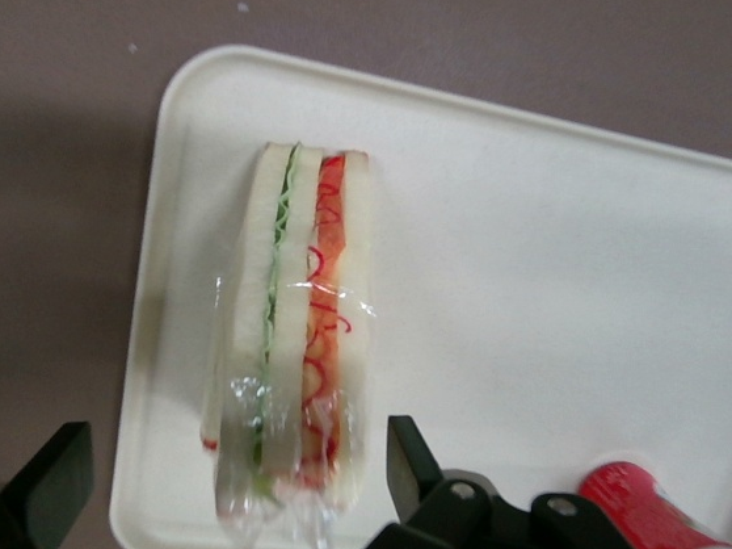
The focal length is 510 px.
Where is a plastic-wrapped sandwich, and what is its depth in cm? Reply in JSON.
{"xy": [284, 393], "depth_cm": 16.6}
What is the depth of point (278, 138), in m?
0.23
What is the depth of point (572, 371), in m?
0.28
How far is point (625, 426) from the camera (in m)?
0.29
